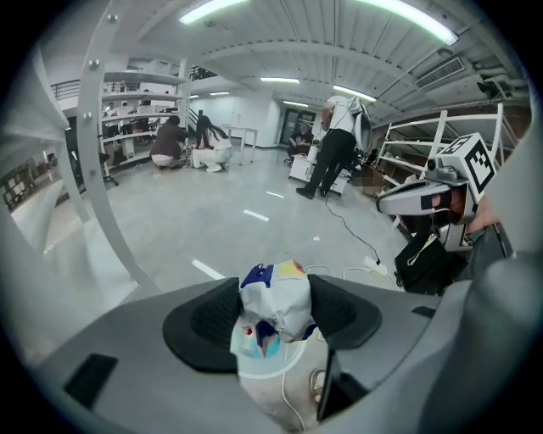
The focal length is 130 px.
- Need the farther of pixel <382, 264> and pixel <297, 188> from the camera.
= pixel <297, 188>
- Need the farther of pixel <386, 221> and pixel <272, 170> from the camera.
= pixel <272, 170>
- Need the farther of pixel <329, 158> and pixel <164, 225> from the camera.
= pixel <329, 158>
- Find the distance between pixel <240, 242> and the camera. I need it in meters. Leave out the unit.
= 0.87
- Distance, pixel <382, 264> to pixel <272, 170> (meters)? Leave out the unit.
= 2.41
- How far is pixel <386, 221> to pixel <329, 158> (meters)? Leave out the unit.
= 1.43
